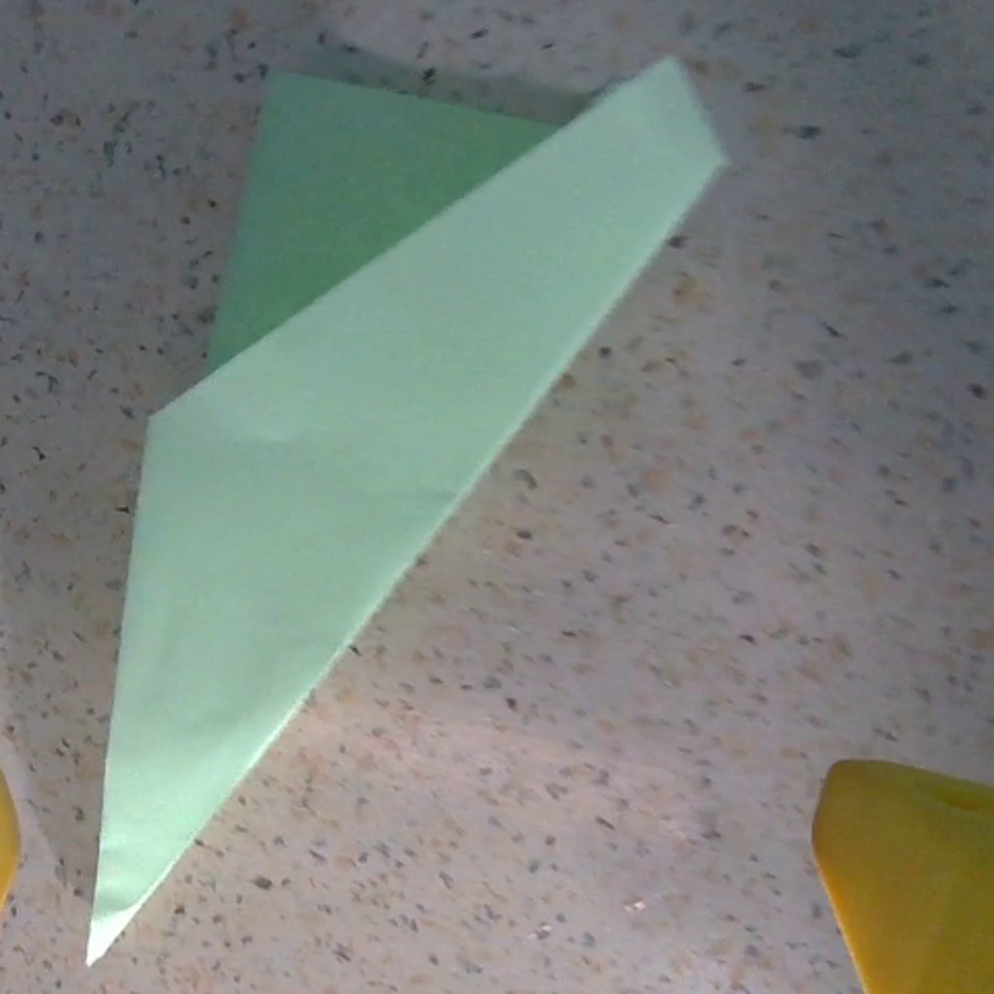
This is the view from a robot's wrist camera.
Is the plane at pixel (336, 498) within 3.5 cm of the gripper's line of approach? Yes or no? Yes
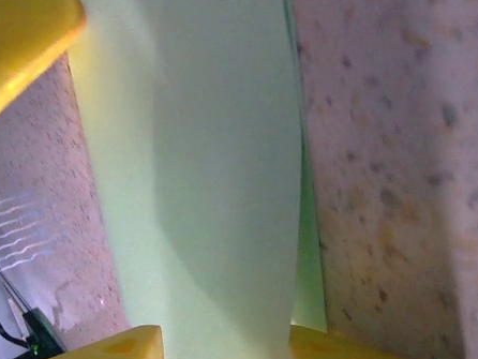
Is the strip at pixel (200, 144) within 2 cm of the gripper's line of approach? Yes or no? No
